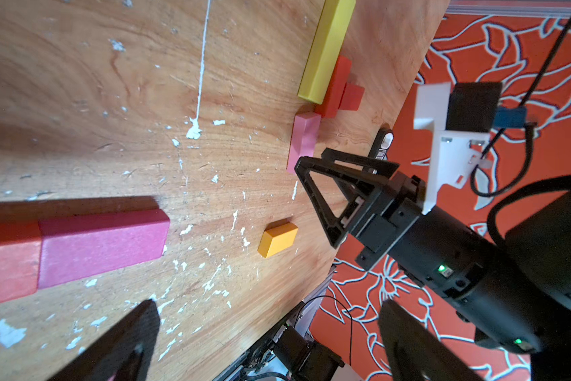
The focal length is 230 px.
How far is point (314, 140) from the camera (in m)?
0.248
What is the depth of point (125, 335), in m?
0.076
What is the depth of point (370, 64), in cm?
31.3
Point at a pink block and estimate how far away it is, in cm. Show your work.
Pixel: (94, 244)
Endpoints: (99, 214), (105, 271)
Span in pixels = √((105 - 99)² + (271 - 214)²) = 57 px
Physical span ≈ 3.0 cm
Depth = focal length · physical span / span in pixels = 230 · 3.0 / 57 = 12.1 cm
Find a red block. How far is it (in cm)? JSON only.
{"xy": [2, 264], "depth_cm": 9.2}
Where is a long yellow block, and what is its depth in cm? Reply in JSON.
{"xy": [341, 1], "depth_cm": 19.1}
